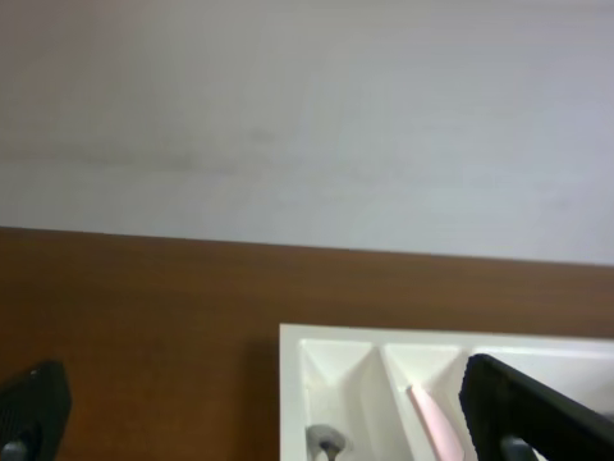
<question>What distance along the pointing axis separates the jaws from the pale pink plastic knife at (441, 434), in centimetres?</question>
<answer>17 centimetres</answer>
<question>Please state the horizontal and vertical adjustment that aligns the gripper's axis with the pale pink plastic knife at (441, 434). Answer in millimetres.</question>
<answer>147 millimetres right, 235 millimetres down</answer>
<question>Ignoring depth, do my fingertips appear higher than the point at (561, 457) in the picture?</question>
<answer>yes</answer>
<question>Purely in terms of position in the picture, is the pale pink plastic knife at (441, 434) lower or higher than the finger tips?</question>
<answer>lower</answer>
